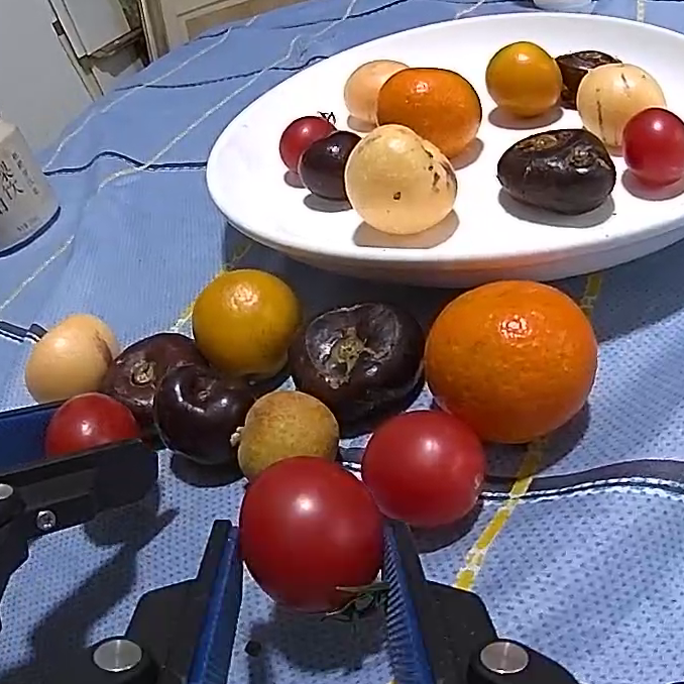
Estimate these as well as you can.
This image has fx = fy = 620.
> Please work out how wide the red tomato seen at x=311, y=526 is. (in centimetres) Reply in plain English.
For the red tomato seen at x=311, y=526, the width is 2.8 cm.
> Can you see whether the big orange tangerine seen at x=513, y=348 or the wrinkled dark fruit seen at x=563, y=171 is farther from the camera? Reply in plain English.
When the big orange tangerine seen at x=513, y=348 and the wrinkled dark fruit seen at x=563, y=171 are compared by camera distance, the farther is the wrinkled dark fruit.
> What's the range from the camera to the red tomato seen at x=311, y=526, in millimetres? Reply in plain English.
From the lens, the red tomato seen at x=311, y=526 is about 113 mm away.
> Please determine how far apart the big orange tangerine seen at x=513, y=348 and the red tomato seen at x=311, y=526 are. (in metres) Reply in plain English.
Taking depth into account, the big orange tangerine seen at x=513, y=348 and the red tomato seen at x=311, y=526 are 0.066 m apart.
